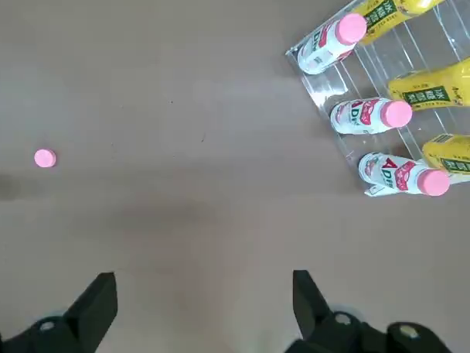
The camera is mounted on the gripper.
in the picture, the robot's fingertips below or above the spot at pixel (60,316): above
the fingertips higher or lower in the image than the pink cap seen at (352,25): lower
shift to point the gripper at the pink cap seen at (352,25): 7.3 inches right, 8.7 inches up
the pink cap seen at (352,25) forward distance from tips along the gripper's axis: 11.2 inches
